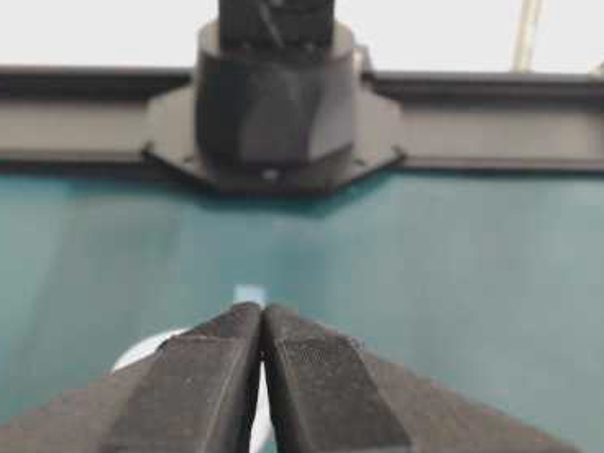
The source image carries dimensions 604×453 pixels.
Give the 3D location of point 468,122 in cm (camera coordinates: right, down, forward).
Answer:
(13.6, -8.5, 86.5)

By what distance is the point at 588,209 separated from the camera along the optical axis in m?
0.73

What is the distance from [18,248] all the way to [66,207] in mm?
59

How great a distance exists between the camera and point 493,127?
0.86m

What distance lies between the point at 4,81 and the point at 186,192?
0.25 metres

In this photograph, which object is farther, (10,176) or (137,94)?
(137,94)

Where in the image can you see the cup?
[137,352]

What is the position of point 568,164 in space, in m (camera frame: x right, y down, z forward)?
(0.197, -0.045, 0.779)

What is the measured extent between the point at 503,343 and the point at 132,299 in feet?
0.72

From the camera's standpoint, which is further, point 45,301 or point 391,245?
point 391,245

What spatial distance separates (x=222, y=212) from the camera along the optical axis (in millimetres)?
718

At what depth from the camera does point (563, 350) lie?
0.59 metres

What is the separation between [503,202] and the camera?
0.74 meters

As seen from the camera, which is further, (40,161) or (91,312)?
(40,161)

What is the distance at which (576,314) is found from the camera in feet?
2.02

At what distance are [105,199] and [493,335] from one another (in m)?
0.29

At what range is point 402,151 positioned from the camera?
0.78 metres

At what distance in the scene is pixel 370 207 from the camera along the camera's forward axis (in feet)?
2.38
